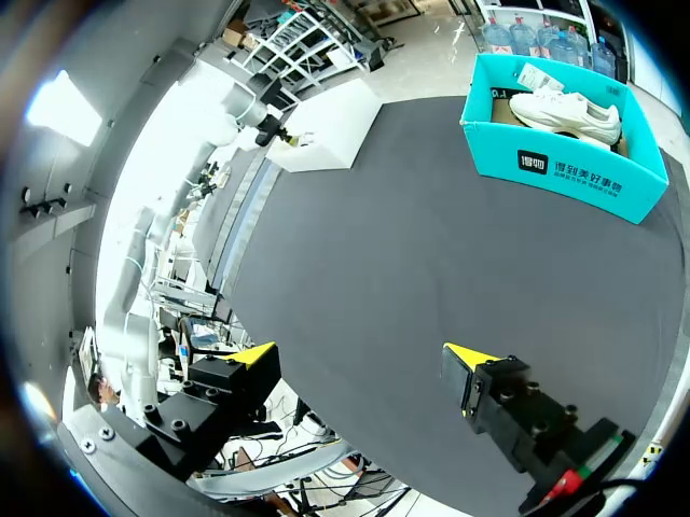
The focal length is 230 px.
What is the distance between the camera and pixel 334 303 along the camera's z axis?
0.556m

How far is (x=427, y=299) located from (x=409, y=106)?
61.0 centimetres

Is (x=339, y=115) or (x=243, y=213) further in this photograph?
(x=243, y=213)

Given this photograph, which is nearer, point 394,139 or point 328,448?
point 394,139

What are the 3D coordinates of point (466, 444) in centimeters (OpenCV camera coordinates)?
(19.5, 33.3, 28.8)

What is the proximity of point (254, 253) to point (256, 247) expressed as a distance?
0.031m

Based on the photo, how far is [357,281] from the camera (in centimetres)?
53.2

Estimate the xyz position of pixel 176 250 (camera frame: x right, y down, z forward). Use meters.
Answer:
(-3.572, -0.284, 3.298)

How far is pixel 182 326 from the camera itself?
160.8cm

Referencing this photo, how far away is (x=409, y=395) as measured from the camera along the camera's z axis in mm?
386

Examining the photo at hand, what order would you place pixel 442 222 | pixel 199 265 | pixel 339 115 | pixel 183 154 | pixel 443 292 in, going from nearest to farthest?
1. pixel 443 292
2. pixel 442 222
3. pixel 339 115
4. pixel 199 265
5. pixel 183 154

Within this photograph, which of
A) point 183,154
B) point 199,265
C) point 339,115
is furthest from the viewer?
point 183,154

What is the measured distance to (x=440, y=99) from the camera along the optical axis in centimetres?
52.5

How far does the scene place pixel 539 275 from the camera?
0.305 metres

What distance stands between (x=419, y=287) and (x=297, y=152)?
562mm

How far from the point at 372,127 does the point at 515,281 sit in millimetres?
633

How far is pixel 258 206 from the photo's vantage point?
1.007 m

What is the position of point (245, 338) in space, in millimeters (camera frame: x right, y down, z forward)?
(-1154, 734, 1962)

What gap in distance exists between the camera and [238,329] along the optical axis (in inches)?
74.62

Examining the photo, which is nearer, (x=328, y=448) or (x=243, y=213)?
(x=328, y=448)

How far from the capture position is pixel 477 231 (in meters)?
0.395

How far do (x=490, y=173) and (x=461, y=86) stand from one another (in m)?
1.863

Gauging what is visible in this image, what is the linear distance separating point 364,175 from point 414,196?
0.189 meters
